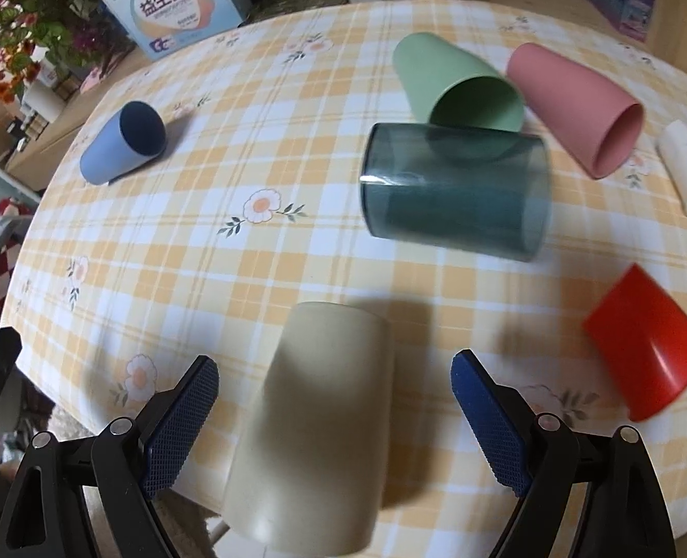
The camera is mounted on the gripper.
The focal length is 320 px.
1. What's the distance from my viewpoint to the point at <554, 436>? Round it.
6 cm
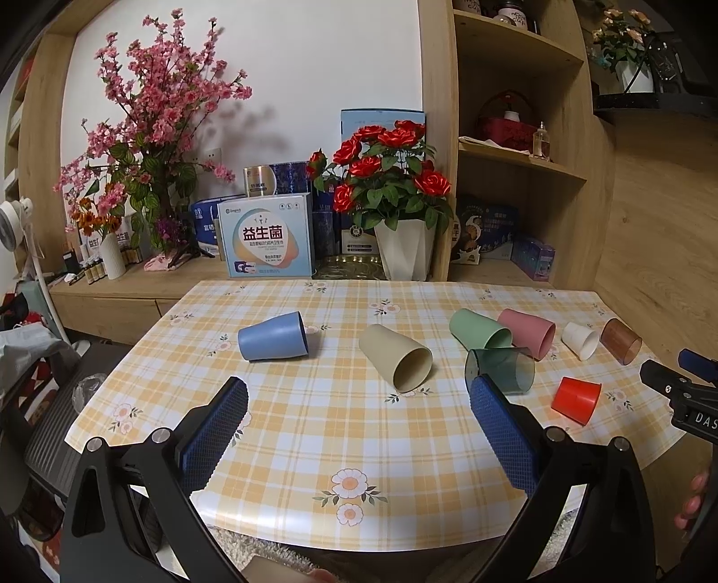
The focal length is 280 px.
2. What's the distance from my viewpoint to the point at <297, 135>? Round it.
86 cm
